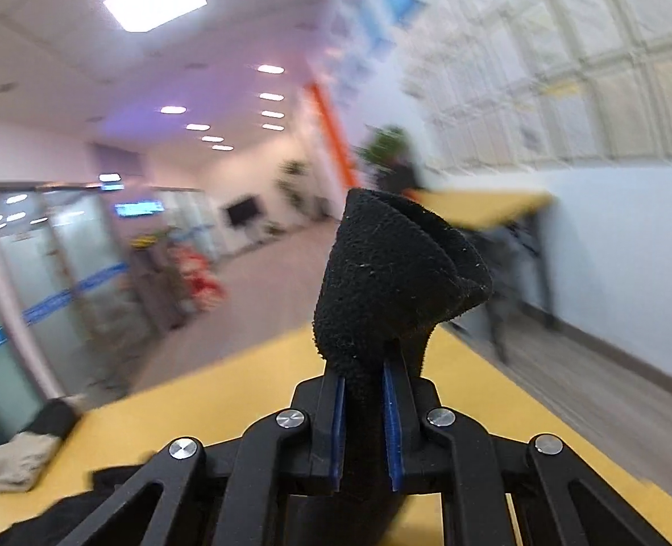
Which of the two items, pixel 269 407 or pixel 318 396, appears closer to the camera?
pixel 318 396

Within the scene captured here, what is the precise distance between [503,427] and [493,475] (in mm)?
404

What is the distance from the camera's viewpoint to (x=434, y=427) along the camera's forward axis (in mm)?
77

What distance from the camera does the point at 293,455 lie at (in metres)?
0.076

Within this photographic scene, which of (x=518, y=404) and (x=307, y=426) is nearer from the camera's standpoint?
(x=307, y=426)

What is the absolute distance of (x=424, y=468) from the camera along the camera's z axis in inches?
2.71

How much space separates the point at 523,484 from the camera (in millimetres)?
62

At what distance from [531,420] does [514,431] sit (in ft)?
0.092

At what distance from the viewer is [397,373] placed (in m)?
0.096

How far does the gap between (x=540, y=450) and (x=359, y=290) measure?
0.224 feet

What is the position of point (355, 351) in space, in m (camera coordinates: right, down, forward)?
(0.006, 0.024, 0.105)

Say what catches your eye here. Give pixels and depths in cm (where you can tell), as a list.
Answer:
- black garment [392,278]: 10.3 cm
- yellow table [522,431]: 36.1 cm
- orange pillar [332,136]
- beige cloth [19,460]

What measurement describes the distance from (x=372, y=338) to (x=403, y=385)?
0.018 m

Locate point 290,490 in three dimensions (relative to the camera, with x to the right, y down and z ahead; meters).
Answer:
(-0.012, 0.052, 0.071)

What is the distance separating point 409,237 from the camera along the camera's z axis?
0.337ft

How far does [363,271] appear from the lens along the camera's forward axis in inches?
4.16

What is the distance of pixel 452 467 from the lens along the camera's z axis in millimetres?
65

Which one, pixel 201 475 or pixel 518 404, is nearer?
pixel 201 475
